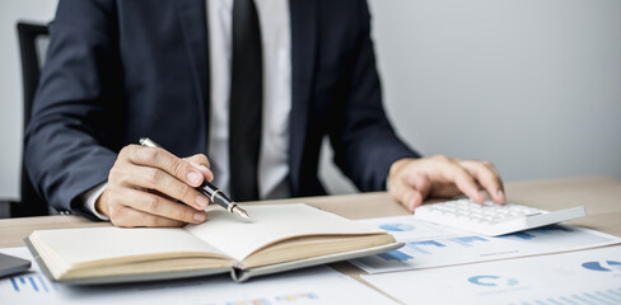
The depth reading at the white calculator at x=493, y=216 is 84.8 centimeters.
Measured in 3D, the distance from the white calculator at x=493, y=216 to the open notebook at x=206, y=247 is 31.0 centimeters.
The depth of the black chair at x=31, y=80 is 123.4 centimeters.
